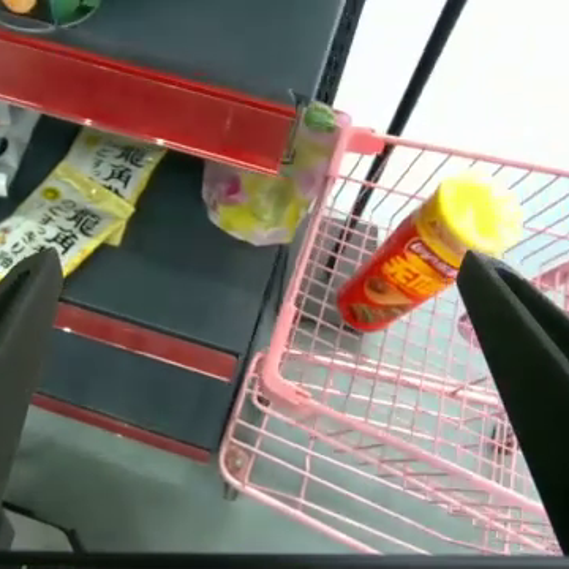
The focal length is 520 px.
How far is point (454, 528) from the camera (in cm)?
106.2
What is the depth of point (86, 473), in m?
1.082
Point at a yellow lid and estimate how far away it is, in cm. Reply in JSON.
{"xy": [481, 212], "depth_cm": 38.5}
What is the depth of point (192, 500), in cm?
107.0
